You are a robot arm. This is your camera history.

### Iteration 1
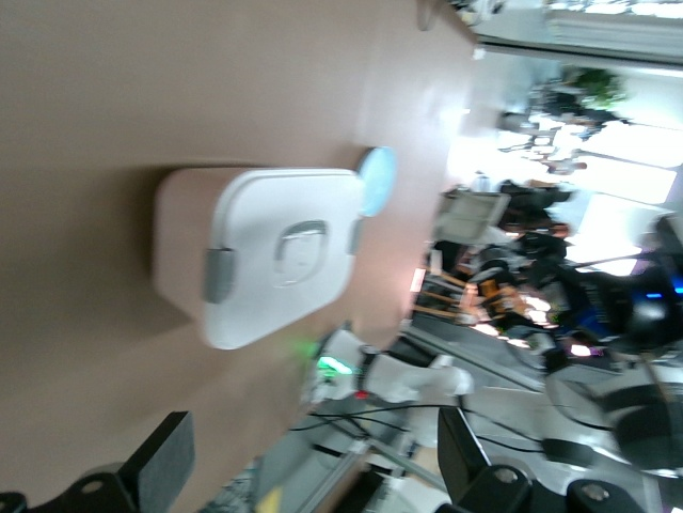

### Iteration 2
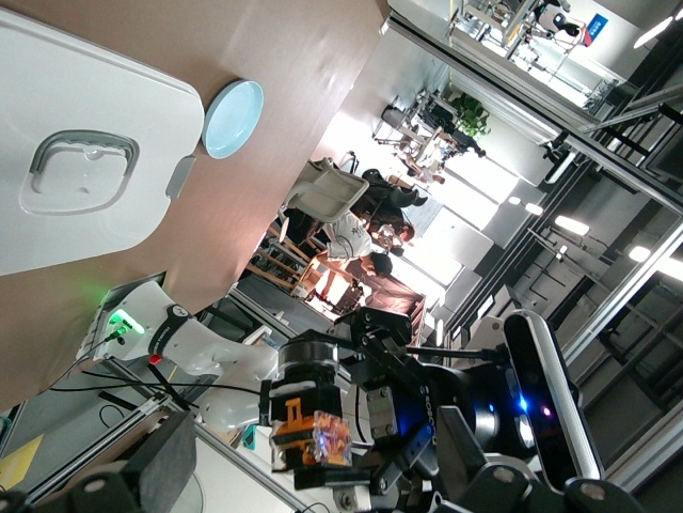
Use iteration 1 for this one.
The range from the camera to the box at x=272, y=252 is 54 cm.
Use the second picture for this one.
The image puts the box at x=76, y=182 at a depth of 41 cm.
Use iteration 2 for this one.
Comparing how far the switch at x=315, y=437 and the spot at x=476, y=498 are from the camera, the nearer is the spot at x=476, y=498.
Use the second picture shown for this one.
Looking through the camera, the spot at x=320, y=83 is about 119 cm away.
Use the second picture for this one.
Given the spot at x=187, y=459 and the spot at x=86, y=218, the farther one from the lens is the spot at x=86, y=218.
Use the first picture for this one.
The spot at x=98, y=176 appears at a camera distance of 48 cm.
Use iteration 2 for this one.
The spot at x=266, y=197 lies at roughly 134 cm from the camera.
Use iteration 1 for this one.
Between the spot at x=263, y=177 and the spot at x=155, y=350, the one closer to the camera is the spot at x=263, y=177.
